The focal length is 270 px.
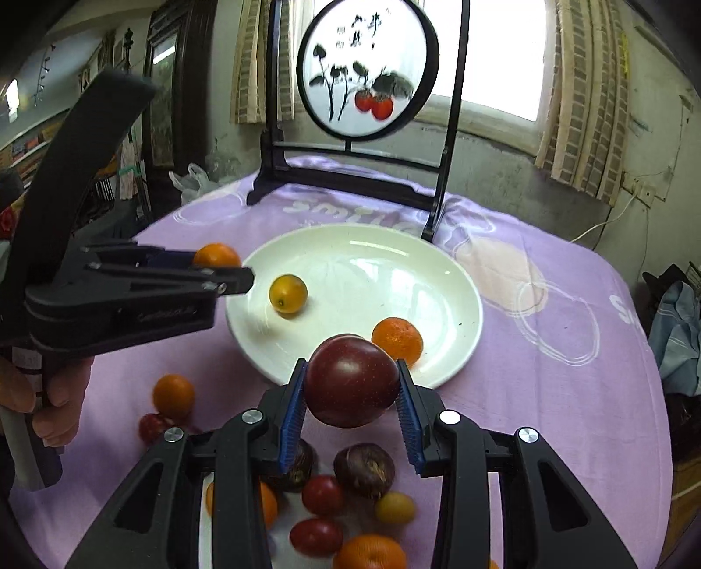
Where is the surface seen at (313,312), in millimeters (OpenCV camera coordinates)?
(-39, 14, 271)

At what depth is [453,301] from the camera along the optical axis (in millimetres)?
280

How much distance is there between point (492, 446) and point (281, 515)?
155 millimetres

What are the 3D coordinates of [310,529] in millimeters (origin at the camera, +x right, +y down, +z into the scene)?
(-24, 134, 113)

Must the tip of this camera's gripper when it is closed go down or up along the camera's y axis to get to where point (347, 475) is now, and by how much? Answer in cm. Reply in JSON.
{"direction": "down", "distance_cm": 7.1}

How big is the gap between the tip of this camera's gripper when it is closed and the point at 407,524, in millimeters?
122

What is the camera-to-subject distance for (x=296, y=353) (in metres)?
0.230

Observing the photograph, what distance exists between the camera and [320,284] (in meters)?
0.303

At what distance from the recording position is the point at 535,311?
28.5 cm

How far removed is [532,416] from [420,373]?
0.397 feet

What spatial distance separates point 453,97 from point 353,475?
0.446 metres

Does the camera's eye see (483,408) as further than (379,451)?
Yes

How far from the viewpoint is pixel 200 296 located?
0.093 meters

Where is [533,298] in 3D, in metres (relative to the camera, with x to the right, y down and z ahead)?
(0.240, 0.000, 0.300)

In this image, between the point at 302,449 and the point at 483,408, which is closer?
the point at 302,449

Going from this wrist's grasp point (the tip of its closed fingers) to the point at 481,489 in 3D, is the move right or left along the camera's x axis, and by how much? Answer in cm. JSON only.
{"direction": "right", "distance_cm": 2.7}

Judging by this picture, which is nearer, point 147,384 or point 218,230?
point 147,384

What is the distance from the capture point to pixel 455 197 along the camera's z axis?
0.508 metres

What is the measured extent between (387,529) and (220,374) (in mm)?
185

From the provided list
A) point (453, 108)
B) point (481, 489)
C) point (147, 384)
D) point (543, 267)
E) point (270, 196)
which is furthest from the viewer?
point (270, 196)

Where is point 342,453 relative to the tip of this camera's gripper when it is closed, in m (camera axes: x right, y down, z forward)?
(-0.007, 0.063, 0.024)

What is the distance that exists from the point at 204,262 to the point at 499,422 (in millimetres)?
260

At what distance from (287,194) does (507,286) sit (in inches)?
17.08

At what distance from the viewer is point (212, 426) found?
17.7 cm

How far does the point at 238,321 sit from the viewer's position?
8.89 inches

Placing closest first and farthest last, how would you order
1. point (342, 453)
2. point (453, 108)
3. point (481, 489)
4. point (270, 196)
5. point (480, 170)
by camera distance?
point (481, 489) < point (342, 453) < point (453, 108) < point (270, 196) < point (480, 170)

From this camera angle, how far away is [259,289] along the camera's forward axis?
0.280 m
